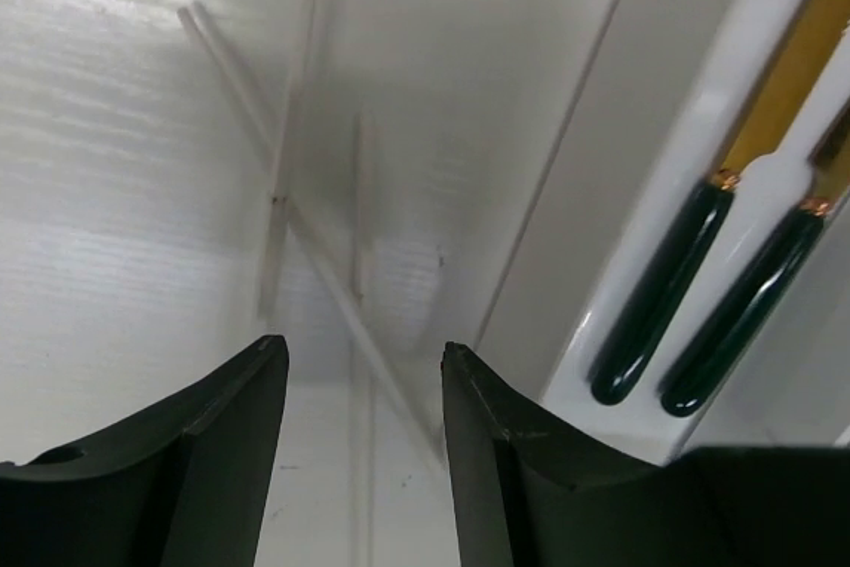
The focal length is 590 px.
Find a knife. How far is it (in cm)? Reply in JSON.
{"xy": [742, 310], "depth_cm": 19.1}
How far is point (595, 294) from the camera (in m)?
0.186
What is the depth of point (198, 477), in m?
0.084
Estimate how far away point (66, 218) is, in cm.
15.2
